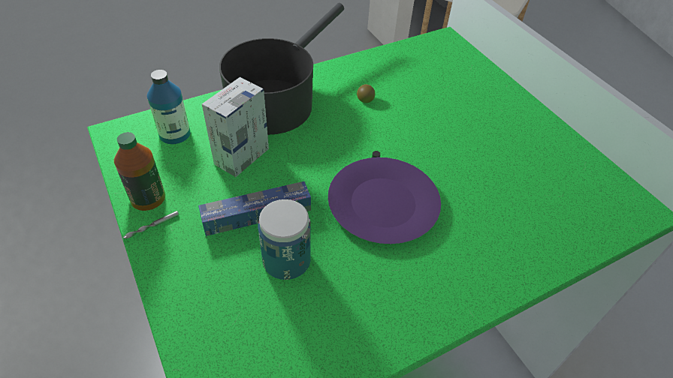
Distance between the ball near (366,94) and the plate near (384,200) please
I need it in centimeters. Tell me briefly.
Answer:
About 29.4 cm apart.
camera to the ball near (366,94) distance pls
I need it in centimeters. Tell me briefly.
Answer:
116.7 cm.
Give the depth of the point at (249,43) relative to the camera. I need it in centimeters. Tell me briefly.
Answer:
The point at (249,43) sits about 115.2 cm away.
